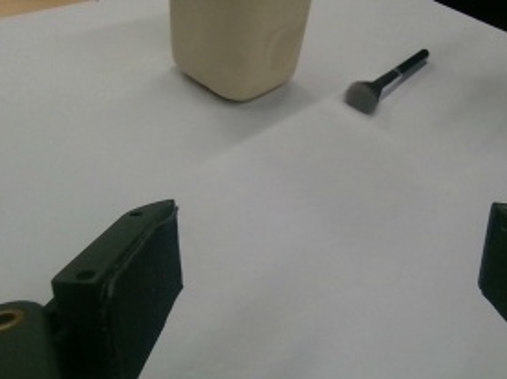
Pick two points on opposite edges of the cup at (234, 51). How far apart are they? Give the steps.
Actual span ≈ 9.5 cm
Opposite edges: (172, 51), (299, 51)
Apparent span = 299 − 172 = 127 px
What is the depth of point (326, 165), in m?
0.276
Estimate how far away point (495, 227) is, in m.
0.093
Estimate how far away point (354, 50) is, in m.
0.402
